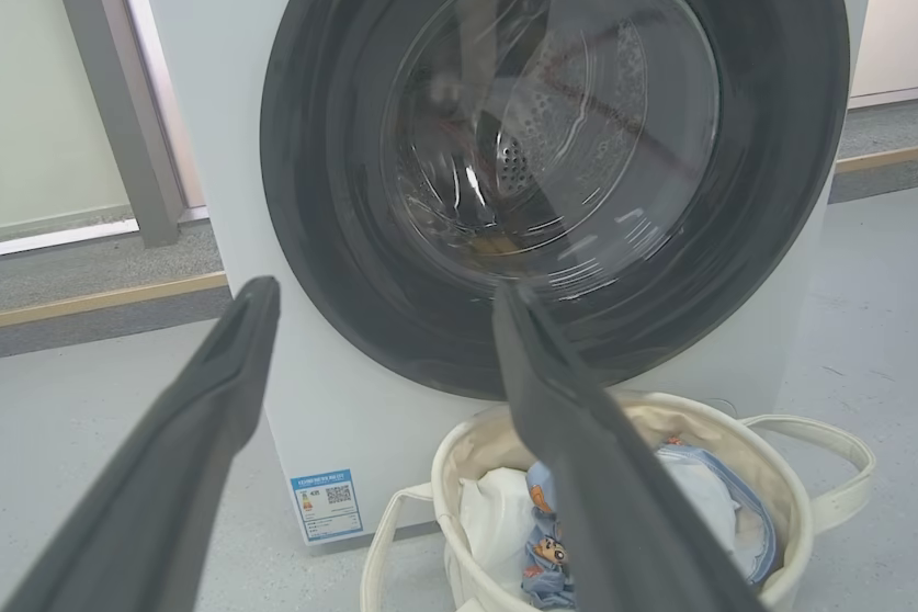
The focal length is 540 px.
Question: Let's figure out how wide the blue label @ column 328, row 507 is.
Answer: roughly 6.5 centimetres

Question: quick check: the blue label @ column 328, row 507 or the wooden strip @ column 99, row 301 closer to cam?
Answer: The blue label is nearer the lens.

